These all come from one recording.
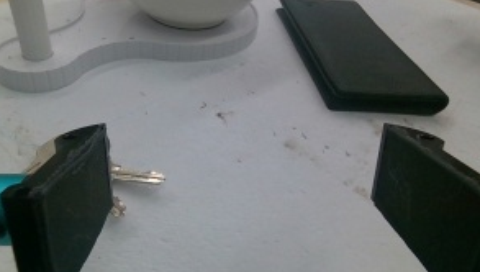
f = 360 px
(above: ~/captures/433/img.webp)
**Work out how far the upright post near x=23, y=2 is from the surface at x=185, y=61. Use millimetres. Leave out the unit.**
123

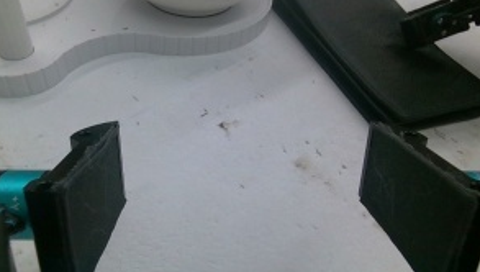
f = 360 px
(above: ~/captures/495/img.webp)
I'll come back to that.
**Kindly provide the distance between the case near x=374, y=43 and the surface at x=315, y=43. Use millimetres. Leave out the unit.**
43

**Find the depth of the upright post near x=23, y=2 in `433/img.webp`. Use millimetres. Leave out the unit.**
212

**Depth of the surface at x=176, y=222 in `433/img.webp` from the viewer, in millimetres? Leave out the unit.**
175

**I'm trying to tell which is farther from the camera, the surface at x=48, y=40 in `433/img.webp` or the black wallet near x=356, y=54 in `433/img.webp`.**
black wallet near x=356, y=54 in `433/img.webp`

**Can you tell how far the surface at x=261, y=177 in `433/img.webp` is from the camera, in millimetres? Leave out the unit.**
209

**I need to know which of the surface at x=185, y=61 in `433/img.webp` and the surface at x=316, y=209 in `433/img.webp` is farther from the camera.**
surface at x=185, y=61 in `433/img.webp`

